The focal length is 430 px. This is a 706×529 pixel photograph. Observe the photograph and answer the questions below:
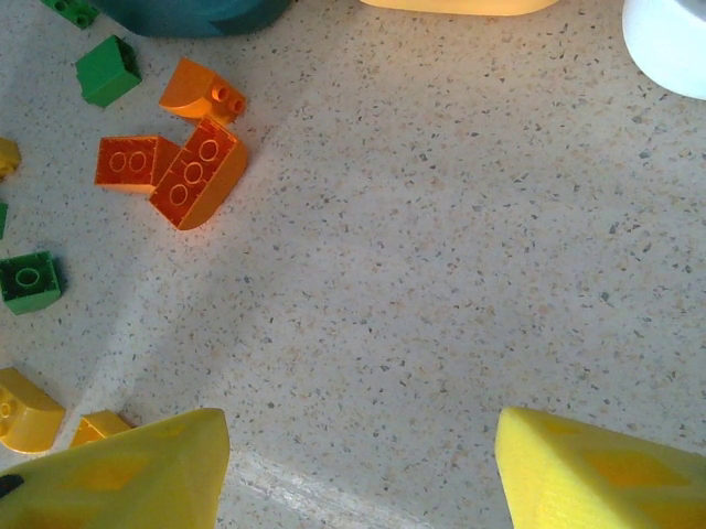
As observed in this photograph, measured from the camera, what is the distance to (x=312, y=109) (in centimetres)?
25.5

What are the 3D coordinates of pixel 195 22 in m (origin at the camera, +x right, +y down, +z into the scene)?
(-0.094, -0.146, 0.254)

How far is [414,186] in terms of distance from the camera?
0.757 feet

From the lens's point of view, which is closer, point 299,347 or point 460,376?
point 460,376

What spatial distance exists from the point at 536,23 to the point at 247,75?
170 mm

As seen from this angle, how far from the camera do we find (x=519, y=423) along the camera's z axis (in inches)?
3.21

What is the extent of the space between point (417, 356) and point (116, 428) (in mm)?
191

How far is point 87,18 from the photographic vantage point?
0.316 metres

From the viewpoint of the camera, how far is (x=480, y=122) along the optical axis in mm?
223

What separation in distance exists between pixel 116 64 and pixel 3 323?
21.0 centimetres

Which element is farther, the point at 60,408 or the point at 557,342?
the point at 60,408

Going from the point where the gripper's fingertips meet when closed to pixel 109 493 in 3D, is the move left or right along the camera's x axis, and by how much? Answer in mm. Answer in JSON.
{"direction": "left", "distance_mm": 36}

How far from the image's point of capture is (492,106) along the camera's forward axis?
221 millimetres

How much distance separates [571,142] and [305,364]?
0.178 meters

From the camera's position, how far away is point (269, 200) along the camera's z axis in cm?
25.8

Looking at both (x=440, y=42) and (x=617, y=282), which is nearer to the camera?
(x=617, y=282)

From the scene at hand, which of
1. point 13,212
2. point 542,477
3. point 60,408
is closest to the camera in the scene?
point 542,477

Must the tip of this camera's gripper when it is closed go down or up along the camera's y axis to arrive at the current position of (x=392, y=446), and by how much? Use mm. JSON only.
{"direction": "down", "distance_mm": 57}

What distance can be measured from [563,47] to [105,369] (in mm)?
332

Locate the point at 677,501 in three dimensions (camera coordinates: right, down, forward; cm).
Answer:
(4.3, 3.1, 5.7)

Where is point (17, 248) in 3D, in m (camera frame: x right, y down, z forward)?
(-0.258, -0.016, 0.326)

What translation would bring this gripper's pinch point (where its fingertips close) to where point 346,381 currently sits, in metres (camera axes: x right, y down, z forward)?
(-0.006, 0.026, 0.139)

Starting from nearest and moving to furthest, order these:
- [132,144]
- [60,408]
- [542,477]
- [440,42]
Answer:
[542,477] < [440,42] < [132,144] < [60,408]

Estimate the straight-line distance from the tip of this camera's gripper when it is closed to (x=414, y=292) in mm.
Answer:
137

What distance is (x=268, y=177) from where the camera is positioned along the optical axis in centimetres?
26.0

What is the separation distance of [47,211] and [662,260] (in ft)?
1.280

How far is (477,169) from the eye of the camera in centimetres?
22.1
